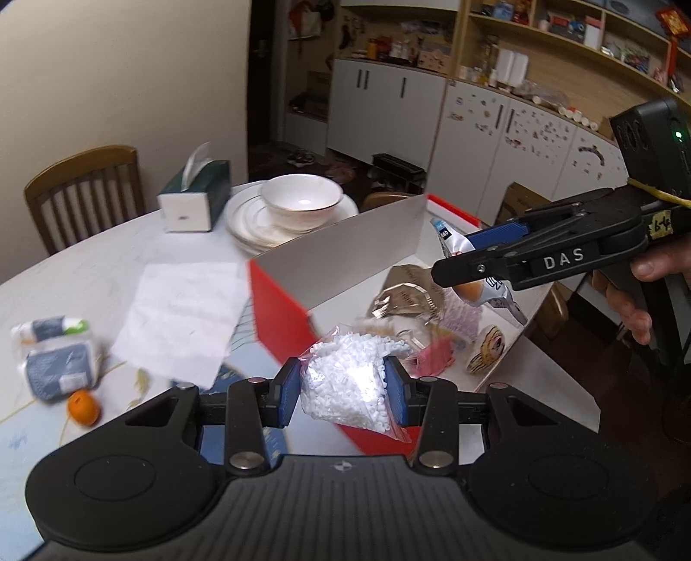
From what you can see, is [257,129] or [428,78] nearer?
[428,78]

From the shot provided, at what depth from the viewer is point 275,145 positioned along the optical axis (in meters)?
2.93

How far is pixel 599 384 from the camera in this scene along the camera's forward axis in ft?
4.01

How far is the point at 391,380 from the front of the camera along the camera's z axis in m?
0.13

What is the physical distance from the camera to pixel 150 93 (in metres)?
0.83

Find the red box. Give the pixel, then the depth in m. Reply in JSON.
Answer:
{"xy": [281, 303], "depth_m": 0.262}

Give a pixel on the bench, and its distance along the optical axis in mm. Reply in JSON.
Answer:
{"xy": [109, 255], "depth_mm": 430}

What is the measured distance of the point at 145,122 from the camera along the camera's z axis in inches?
34.99

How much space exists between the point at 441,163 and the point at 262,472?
2122mm

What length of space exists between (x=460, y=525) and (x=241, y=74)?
4.591 ft

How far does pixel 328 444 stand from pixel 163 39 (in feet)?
4.12

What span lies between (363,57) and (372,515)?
2.72 meters

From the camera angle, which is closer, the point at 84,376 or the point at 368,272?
the point at 84,376

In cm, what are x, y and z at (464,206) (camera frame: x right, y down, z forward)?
(78.1, -51.6, 191.5)

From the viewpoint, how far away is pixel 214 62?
0.93 metres

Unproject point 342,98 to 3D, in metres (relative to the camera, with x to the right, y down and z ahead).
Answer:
(0.004, -1.464, 2.201)

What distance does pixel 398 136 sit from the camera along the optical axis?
2029 millimetres

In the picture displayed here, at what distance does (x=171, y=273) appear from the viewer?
1.349 ft

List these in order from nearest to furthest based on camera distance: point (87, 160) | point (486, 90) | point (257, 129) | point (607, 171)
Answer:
point (87, 160) → point (607, 171) → point (486, 90) → point (257, 129)
